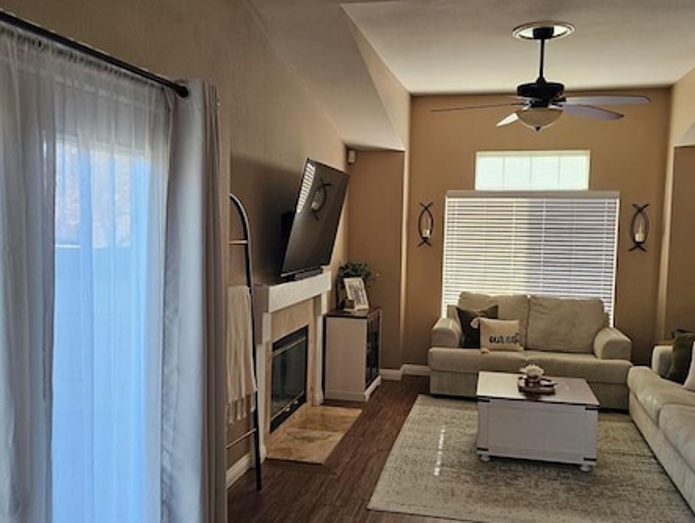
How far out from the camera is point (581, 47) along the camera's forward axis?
16.1 feet

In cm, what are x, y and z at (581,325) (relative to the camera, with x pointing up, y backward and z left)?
(-62, -621, -226)

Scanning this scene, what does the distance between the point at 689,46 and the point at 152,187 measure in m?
4.33

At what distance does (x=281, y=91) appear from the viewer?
467 centimetres

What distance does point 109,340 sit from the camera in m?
2.17

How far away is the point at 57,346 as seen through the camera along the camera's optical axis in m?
1.93

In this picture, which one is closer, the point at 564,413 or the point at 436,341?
the point at 564,413

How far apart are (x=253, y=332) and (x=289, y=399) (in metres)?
1.39

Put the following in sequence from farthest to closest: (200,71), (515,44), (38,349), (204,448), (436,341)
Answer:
(436,341) → (515,44) → (200,71) → (204,448) → (38,349)

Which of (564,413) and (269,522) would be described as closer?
(269,522)

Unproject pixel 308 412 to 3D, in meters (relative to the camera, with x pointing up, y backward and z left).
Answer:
(-1.30, -5.46, 0.34)

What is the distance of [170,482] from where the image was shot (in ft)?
7.96

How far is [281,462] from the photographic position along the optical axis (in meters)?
4.28

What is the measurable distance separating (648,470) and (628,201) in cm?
309

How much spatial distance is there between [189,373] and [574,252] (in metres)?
5.20

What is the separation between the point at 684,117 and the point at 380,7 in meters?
3.22

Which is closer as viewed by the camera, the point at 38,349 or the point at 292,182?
the point at 38,349

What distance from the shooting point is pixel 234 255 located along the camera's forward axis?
3966 millimetres

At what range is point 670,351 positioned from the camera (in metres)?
5.12

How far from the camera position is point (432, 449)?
15.0 feet

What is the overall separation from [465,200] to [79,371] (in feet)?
17.7

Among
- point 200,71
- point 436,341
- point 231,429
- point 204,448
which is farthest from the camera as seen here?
point 436,341

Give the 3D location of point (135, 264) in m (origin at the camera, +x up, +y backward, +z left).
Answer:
(-0.01, -2.30, 0.77)
